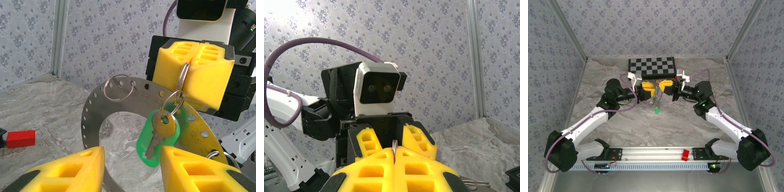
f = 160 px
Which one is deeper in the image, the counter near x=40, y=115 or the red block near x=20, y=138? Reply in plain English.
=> Looks like the counter.
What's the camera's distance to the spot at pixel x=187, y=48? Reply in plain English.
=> Approximately 0.121m.
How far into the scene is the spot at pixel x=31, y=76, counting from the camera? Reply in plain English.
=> Depth: 0.718m.
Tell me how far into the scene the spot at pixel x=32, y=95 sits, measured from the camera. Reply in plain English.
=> 0.595m from the camera.
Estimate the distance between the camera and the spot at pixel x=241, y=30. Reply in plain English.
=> Roughly 0.195m from the viewpoint.
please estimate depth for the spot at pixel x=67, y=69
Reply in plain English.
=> Around 0.837m.
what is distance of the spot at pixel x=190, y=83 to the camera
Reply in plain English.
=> About 0.089m from the camera.
